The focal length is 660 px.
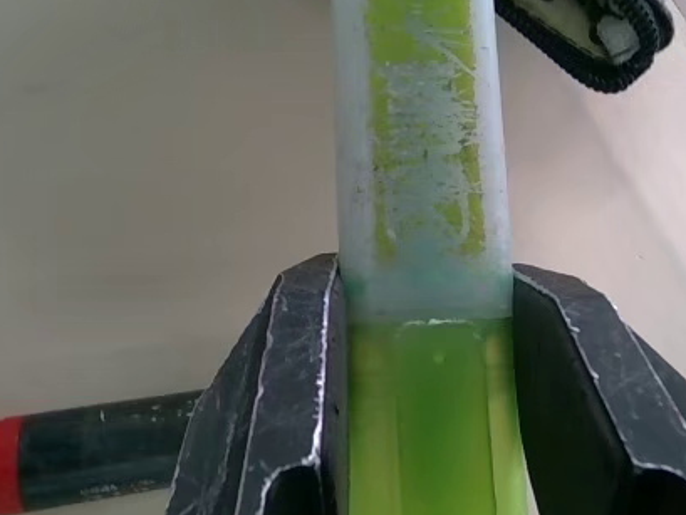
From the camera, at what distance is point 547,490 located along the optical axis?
0.077m

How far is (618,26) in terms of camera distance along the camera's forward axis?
144mm

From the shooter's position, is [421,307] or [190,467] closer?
[190,467]

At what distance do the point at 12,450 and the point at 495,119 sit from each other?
0.353ft

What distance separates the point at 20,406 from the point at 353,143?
9.6 cm

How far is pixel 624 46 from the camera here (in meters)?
0.145

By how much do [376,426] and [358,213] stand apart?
0.091ft

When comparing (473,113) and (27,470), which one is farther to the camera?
(27,470)

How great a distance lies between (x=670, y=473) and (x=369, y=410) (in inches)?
1.48

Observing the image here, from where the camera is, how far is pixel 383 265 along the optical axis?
8.8cm

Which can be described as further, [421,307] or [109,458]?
[109,458]

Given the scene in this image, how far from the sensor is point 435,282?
8.7 centimetres

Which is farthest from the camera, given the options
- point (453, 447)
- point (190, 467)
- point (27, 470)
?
point (27, 470)

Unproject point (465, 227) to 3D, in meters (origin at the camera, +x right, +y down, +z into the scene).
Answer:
(0.016, -0.004, 0.088)

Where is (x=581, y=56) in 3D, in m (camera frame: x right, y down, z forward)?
(0.057, -0.048, 0.153)

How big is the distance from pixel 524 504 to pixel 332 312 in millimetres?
37

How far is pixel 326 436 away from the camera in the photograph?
2.41 inches

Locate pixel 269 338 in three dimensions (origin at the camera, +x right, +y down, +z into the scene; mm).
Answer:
(-8, 9, 72)

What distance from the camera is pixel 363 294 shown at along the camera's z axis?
0.088 metres

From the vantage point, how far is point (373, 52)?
0.090m

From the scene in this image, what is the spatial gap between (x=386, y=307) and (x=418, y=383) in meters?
0.010

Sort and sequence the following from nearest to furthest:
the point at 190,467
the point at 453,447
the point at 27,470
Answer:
the point at 190,467, the point at 453,447, the point at 27,470

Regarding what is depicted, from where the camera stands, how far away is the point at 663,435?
0.061 metres
